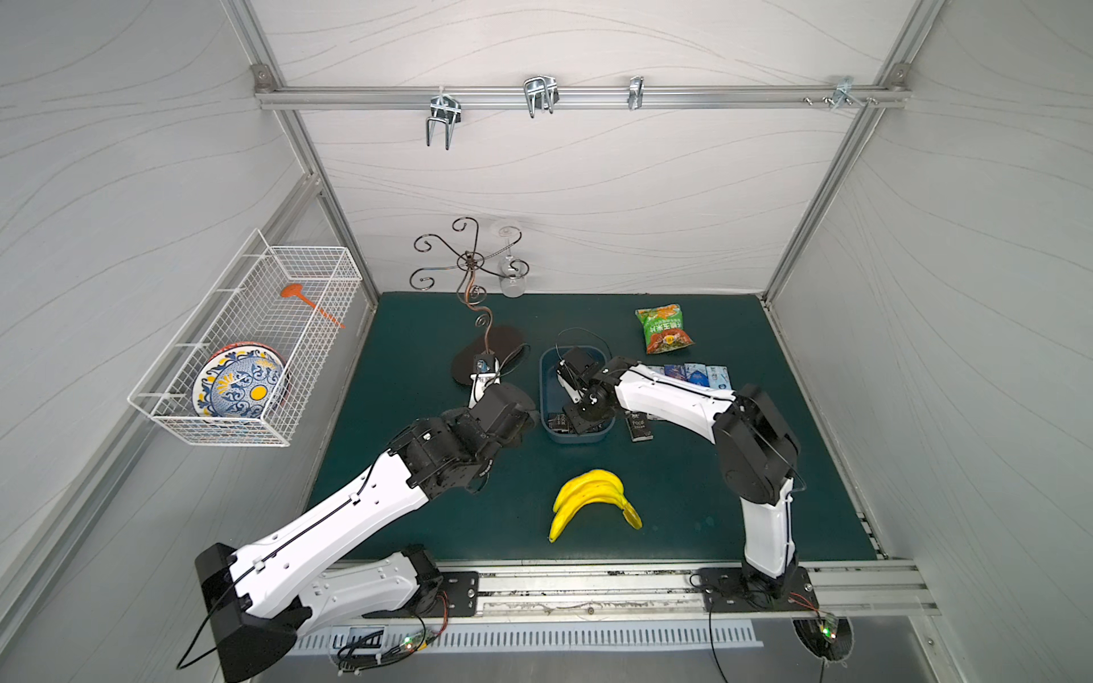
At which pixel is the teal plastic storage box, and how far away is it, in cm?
(553, 396), 101.2 cm
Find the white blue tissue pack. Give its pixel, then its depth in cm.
(718, 376), 102.6 cm
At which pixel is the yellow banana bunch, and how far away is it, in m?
(603, 486), 0.822 m
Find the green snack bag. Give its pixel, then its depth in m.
(664, 329), 1.097 m
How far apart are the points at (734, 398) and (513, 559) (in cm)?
54.1
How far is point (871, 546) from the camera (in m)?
0.81
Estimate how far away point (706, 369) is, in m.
1.05
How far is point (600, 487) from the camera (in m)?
0.82
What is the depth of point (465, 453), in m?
0.49
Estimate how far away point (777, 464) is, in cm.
52.4
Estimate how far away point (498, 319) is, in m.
1.01
